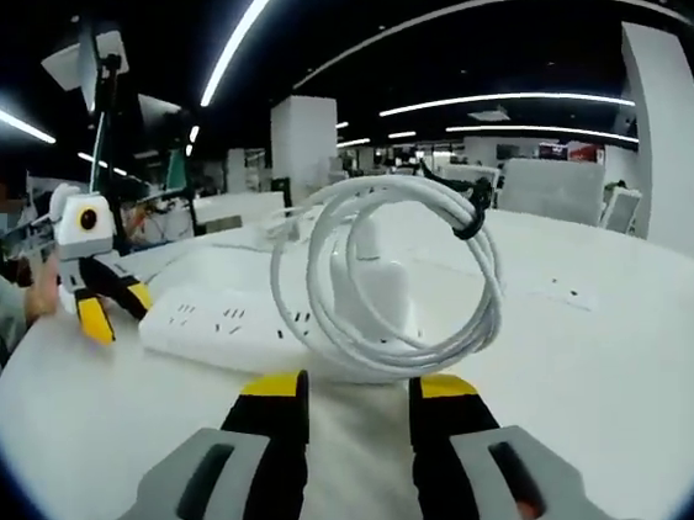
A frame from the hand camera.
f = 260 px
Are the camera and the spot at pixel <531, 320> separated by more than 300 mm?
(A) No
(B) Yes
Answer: A
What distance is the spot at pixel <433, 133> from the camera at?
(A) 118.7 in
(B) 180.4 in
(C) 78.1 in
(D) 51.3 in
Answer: B
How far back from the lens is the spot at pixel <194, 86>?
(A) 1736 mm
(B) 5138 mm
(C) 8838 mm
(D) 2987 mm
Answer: D
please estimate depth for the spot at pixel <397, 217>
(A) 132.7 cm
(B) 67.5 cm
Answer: B
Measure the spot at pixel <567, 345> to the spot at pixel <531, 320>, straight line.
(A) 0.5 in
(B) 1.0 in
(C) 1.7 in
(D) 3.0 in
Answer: C
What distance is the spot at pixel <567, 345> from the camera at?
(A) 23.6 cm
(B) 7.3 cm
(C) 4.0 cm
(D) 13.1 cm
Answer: D
